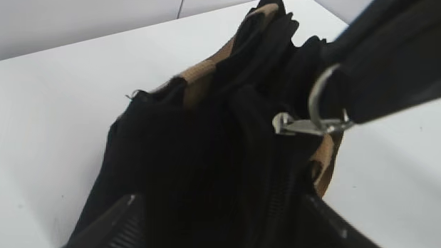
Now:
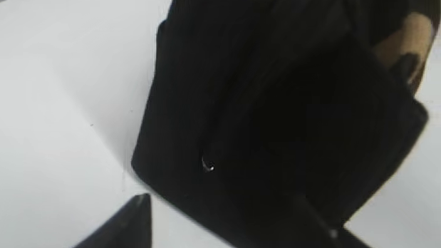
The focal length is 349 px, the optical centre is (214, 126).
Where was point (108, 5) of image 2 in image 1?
[62, 86]
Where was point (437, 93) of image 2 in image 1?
[354, 186]
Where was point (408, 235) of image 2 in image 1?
out of view
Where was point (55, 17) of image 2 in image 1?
[6, 94]
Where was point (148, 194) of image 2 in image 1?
on the gripper
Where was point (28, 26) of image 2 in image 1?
out of view
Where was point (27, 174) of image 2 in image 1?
out of view
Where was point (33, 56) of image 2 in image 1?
out of view
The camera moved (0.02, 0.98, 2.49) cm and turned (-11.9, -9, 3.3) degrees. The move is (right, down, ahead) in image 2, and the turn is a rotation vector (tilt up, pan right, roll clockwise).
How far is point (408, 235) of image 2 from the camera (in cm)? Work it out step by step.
Same point in image 1: out of view, so can't triangulate
Depth ≈ 28.6 cm
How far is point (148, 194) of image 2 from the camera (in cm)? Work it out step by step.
Same point in image 1: it moves with the camera, so can't triangulate
Depth ≈ 11.0 cm
